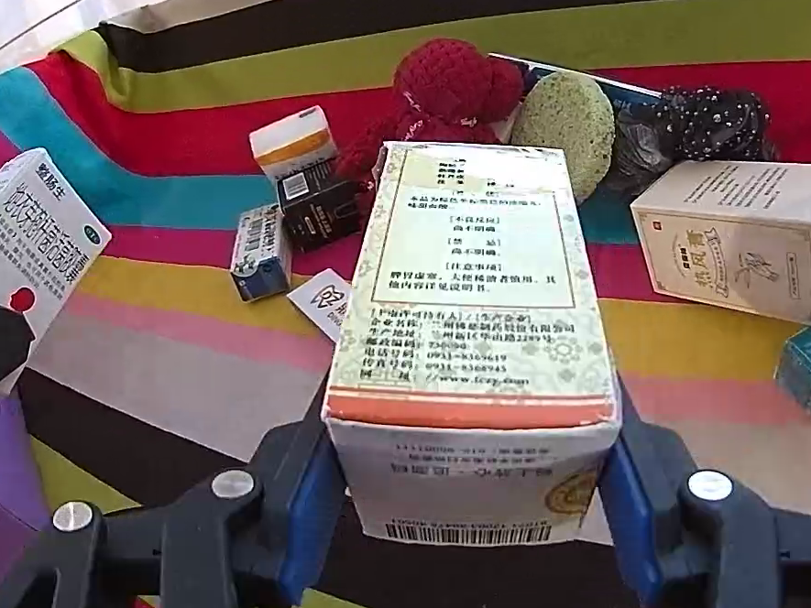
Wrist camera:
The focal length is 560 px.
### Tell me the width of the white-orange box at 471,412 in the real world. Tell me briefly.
That'd be about 5.1 centimeters.

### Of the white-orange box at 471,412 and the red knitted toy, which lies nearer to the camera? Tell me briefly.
Should be the white-orange box.

